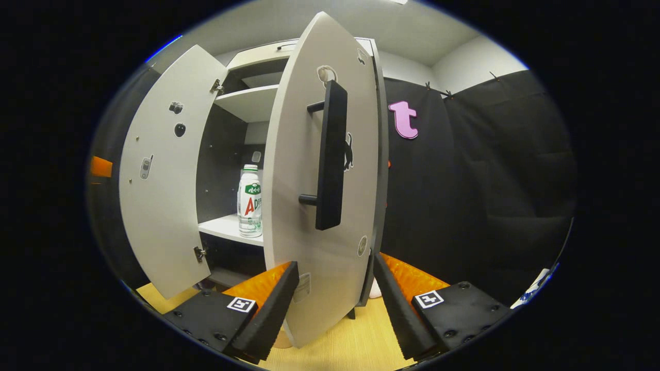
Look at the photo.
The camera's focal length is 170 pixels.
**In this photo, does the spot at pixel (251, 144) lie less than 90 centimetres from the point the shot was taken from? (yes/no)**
yes

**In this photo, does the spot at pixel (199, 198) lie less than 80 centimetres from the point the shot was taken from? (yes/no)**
yes

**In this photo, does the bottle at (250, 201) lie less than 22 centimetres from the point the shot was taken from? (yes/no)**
no

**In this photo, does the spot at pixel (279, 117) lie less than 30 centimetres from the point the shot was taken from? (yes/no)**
yes

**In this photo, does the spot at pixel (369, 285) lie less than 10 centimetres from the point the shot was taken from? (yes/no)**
no

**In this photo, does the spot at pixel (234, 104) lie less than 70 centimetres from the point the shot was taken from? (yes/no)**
yes

